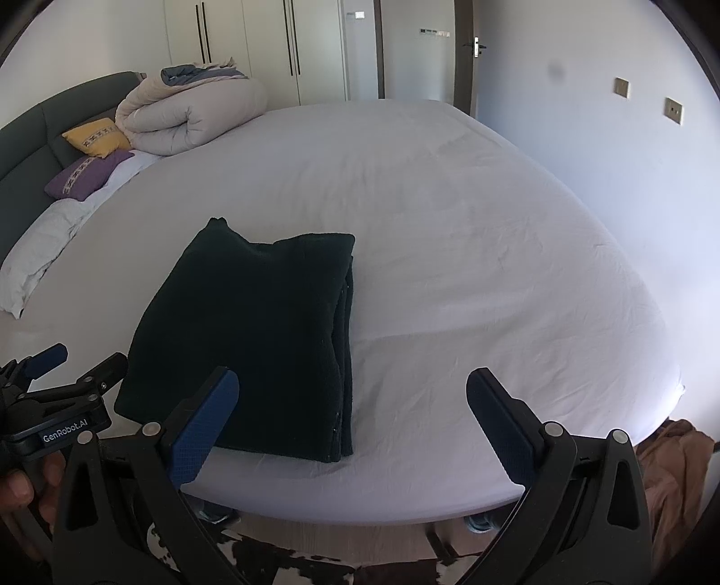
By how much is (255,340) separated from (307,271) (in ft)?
0.32

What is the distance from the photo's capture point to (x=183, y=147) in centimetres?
100.1

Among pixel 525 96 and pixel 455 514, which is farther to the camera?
pixel 525 96

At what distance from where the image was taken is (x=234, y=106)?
43.29 inches

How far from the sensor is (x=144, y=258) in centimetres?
40.8

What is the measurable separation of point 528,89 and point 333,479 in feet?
6.83

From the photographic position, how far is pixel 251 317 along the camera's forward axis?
260 millimetres

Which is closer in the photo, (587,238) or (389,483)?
(389,483)

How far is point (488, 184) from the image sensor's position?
54.8 centimetres

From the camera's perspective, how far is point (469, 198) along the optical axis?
0.50 metres

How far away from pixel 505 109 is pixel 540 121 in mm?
419

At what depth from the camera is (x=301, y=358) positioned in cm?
22.5

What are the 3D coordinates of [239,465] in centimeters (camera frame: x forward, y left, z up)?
(20.1, 10.4, -15.0)

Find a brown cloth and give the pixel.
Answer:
(675, 472)

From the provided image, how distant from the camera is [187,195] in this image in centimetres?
57.6

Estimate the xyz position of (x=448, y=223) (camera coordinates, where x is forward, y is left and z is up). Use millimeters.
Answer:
(441, -157, 124)

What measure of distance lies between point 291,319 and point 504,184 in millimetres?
577

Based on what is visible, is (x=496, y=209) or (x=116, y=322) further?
(x=496, y=209)
